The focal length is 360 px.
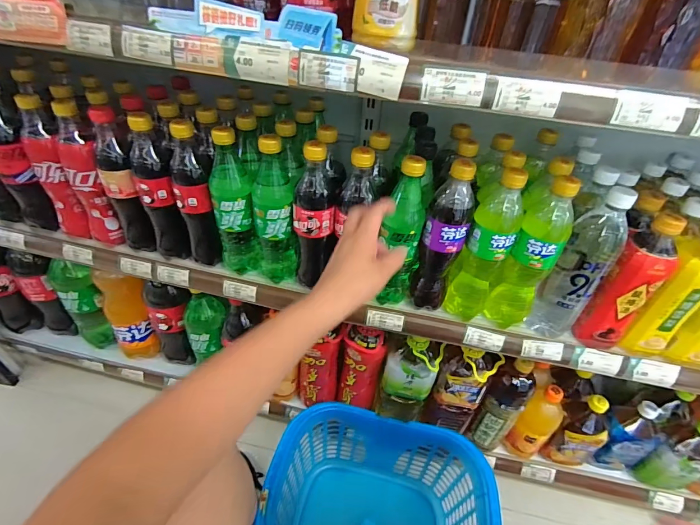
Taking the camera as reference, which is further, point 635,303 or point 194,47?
point 635,303

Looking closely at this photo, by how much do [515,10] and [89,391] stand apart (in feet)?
5.395

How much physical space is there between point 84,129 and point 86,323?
53.4 cm

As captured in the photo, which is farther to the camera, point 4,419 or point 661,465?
point 4,419

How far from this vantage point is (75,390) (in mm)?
1287

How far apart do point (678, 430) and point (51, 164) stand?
49.08 inches

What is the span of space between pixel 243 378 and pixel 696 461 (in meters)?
0.899

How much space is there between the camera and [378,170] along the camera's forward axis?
53.9cm

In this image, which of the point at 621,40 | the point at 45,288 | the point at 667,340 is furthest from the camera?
the point at 45,288

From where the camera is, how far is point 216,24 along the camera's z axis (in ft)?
1.223

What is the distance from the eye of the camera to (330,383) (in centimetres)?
80.2

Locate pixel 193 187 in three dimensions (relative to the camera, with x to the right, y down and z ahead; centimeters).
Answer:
(-22.6, -10.9, 52.5)

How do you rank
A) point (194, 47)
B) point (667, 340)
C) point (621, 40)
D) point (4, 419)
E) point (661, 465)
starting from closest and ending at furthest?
point (621, 40)
point (194, 47)
point (667, 340)
point (661, 465)
point (4, 419)

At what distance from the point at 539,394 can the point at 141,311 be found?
87.6 cm

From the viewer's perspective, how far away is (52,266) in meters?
0.778

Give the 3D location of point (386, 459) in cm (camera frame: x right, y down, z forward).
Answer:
(8.6, 46.6, 85.8)

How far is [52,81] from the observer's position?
24.16 inches

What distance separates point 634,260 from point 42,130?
2.804 ft

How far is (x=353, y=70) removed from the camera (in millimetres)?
361

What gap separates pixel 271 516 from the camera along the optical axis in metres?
0.634

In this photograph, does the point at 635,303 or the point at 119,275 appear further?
the point at 119,275

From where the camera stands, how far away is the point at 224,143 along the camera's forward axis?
48.6 centimetres

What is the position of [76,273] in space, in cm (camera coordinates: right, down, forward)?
(-59.8, 2.5, 79.4)
